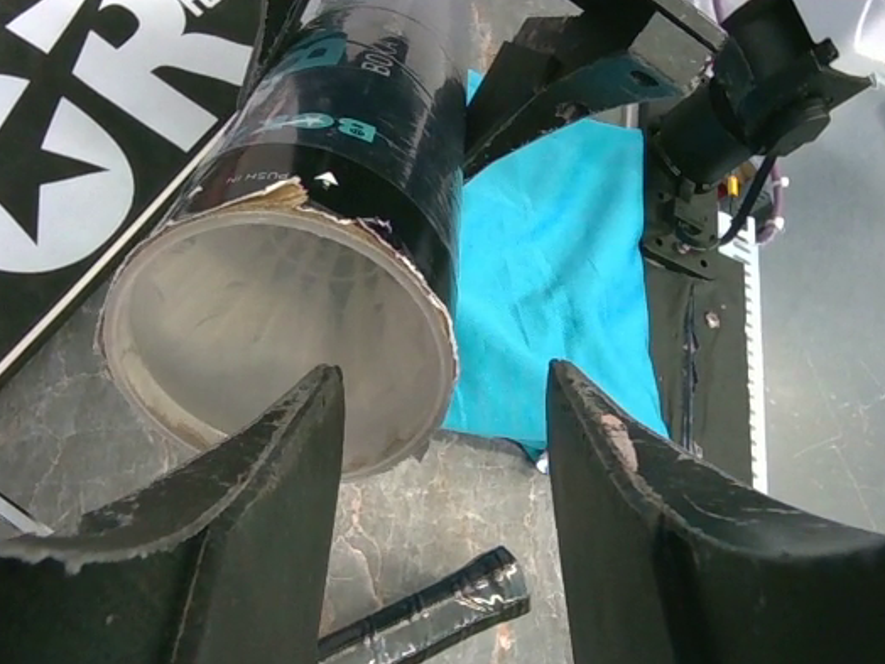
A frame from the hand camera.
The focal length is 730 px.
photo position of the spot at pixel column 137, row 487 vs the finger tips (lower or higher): lower
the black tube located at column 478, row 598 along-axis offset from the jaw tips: 0.011 meters
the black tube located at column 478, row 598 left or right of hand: right
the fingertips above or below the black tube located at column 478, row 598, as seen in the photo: above
